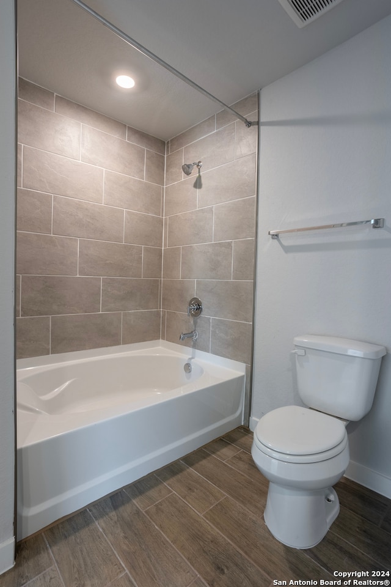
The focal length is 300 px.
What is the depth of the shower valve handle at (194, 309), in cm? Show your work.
Endpoints: (195, 296), (195, 318)
True size ~ 18.1 cm
Apparent size = 318 - 296 = 22 px
Depth = focal length * true size / apparent size = 300 * 18.1 / 22 = 246.8 cm
